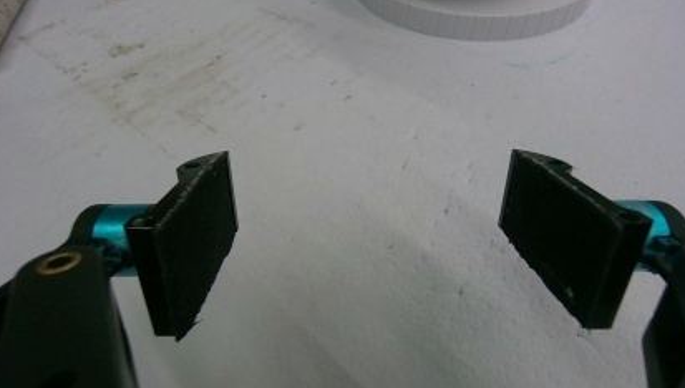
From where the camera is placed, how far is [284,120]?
0.176 meters

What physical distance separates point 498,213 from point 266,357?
100 millimetres

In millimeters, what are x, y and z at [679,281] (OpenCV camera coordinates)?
(57, 15, 61)

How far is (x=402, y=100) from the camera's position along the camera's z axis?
0.600ft

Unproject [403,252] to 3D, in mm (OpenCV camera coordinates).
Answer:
(22, 21, 132)

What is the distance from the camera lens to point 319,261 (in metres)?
0.131

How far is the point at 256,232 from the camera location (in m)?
0.138

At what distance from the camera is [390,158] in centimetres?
16.0

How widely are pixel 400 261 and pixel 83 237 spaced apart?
95 mm

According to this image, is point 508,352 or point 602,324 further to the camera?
point 508,352

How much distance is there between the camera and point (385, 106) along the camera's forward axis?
0.591 feet

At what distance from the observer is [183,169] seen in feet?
0.311

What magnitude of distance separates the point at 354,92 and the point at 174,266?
0.138 meters

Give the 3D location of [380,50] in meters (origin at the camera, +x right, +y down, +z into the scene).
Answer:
(0.022, -0.084, 0.210)

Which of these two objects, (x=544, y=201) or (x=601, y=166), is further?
(x=601, y=166)

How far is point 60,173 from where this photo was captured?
15.9cm

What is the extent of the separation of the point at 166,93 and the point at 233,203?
0.118m

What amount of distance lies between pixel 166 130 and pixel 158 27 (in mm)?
105

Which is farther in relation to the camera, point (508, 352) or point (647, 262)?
point (508, 352)

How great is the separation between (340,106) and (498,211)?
0.089 meters

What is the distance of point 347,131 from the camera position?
17.0 cm

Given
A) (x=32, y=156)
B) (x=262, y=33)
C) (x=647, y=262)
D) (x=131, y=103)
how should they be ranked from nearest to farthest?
(x=647, y=262) → (x=32, y=156) → (x=131, y=103) → (x=262, y=33)

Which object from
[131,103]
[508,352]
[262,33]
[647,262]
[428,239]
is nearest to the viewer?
[647,262]
